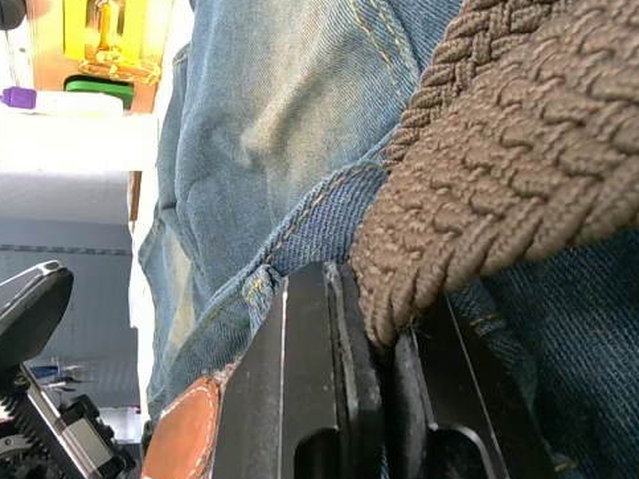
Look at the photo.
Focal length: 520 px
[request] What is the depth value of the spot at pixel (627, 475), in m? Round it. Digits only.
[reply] 0.07
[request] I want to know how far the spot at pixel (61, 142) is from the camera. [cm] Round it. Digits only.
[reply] 57
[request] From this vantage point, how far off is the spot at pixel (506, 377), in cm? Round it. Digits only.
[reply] 6
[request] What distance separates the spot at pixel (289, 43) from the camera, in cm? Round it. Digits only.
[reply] 18
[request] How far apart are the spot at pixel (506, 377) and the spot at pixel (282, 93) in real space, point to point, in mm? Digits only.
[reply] 142
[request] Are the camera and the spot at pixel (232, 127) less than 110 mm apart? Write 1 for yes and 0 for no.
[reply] 0
